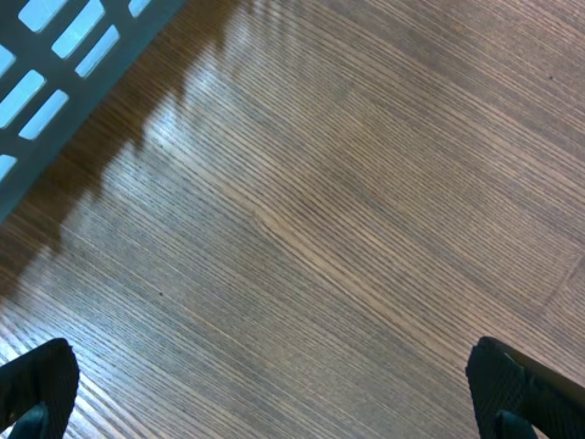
Query: The basket located at [4, 67] on the left side of the tool?
Result: Yes
Query: How far is the basket located at [4, 67] from the tool's pointing line, up or down, in the wrist camera image?
Result: Up: 6.0 cm
